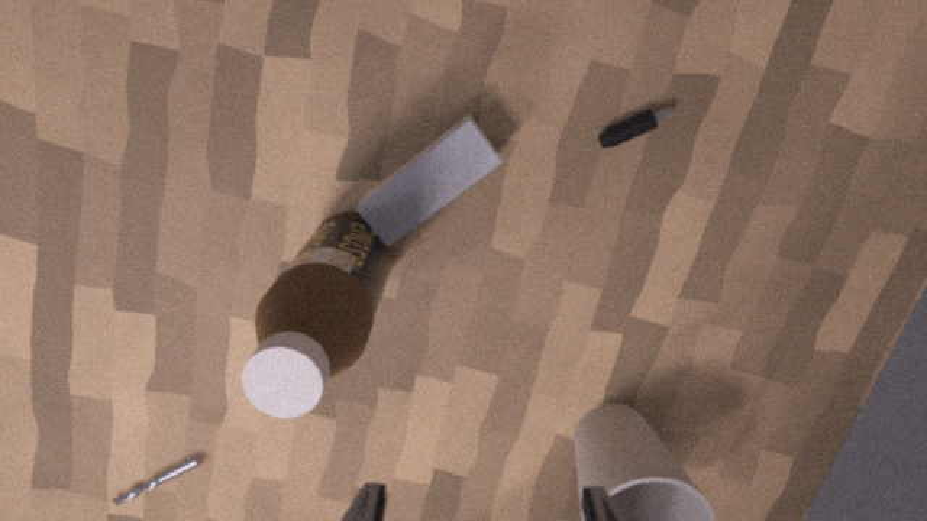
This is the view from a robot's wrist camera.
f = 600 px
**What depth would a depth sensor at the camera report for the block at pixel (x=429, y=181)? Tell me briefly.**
About 0.328 metres from the camera.

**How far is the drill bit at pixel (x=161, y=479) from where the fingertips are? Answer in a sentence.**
It's 0.363 metres.

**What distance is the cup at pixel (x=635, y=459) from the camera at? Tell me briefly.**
Estimated at 0.342 metres.

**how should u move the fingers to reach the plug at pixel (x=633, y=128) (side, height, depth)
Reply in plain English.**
About 0.090 metres to the right, 0.052 metres up and 0.228 metres forward.

